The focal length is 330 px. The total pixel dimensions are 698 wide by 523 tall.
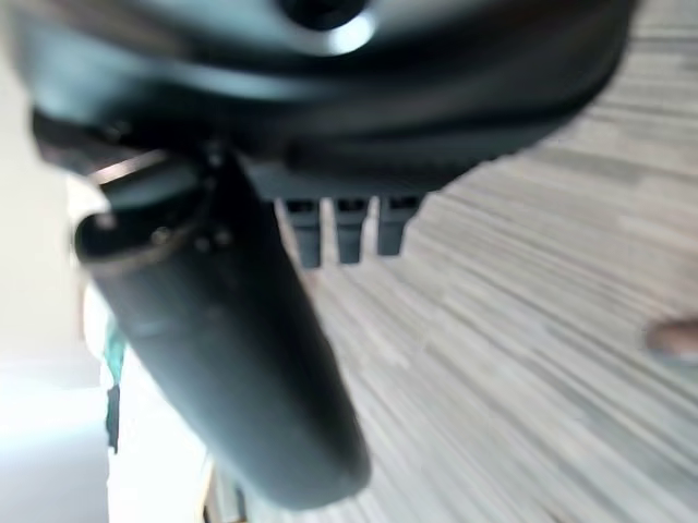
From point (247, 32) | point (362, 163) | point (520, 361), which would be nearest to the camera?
point (247, 32)

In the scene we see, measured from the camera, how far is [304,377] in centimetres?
7.2

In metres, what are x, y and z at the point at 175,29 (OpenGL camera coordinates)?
(-0.024, 0.034, -0.046)

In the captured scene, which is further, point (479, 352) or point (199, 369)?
point (479, 352)

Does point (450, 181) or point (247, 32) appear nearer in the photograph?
point (247, 32)

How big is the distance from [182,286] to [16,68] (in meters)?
0.043

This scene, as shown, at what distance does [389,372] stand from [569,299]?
478 millimetres

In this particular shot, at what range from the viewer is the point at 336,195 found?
0.269 ft

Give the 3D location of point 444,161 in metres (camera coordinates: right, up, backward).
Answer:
(0.020, 0.023, -0.068)

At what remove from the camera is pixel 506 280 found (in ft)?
2.236

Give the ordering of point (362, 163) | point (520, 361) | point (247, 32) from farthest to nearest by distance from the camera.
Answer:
point (520, 361)
point (362, 163)
point (247, 32)

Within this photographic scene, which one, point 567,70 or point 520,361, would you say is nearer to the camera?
point 567,70

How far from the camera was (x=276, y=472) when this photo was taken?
7.6 cm

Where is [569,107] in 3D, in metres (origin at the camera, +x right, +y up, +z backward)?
(0.040, 0.030, -0.060)

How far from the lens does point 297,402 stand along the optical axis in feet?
0.234

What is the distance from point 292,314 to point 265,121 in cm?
3.7

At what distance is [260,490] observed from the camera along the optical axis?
0.265ft

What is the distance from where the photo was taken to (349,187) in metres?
0.078

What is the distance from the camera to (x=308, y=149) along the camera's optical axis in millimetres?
62

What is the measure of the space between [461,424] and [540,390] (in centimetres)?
19.8

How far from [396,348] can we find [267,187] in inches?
33.49

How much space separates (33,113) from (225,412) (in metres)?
0.063

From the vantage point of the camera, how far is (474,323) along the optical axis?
72.8cm
